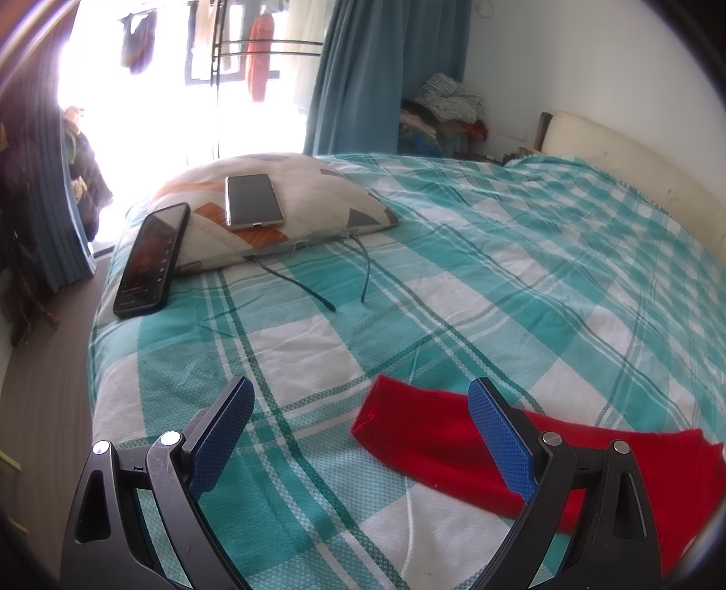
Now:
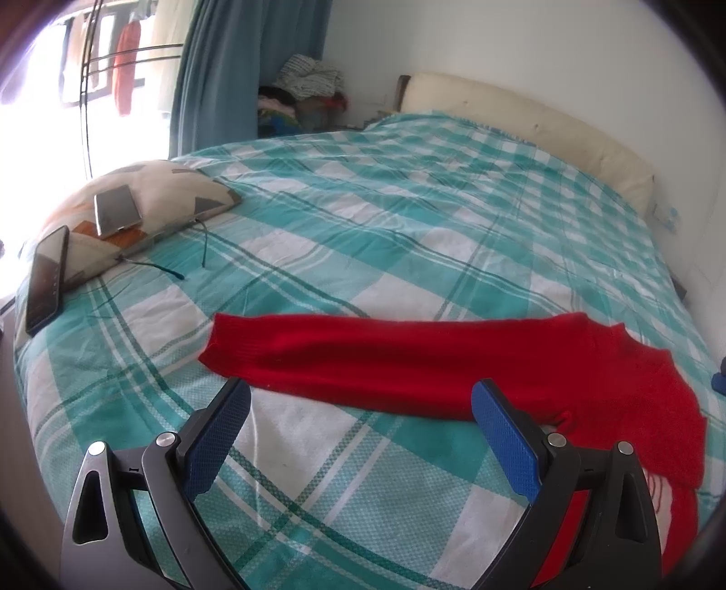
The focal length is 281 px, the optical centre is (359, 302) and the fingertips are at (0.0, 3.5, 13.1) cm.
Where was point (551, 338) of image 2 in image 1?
[677, 458]
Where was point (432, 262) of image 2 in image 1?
[597, 351]
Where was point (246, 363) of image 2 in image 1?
[411, 449]
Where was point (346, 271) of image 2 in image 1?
[523, 347]
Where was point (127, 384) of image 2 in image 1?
[246, 439]
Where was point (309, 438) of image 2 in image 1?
[465, 550]
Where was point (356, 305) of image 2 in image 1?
[535, 397]
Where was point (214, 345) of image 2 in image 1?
[375, 417]
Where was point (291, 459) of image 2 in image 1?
[439, 569]
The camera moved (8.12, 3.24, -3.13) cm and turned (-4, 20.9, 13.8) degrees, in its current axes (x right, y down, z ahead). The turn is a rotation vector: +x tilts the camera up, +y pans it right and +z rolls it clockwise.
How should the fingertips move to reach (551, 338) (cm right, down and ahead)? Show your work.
In image 1: (677, 458)
Lens distortion: too large to triangulate
Depth ≈ 24.9 cm
Right of the camera ≈ 20.7 cm
Down from the camera ≈ 3.8 cm
From the fingertips = (right, down, depth) - fingertips = (20.7, 3.8, 24.9) - (0.0, 3.5, 13.1) = (20.7, 0.3, 11.8) cm
If I closed now, would that point be between the fingertips? no
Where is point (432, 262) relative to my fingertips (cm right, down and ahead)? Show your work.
In image 1: (597, 351)
Lens distortion: too large to triangulate
Depth ≈ 34.0 cm
Right of the camera ≈ 9.1 cm
Down from the camera ≈ -5.0 cm
From the fingertips = (right, down, depth) - fingertips = (9.1, -5.0, 34.0) - (0.0, 3.5, 13.1) = (9.1, -8.5, 20.9) cm
If I closed now, would that point be between the fingertips? no
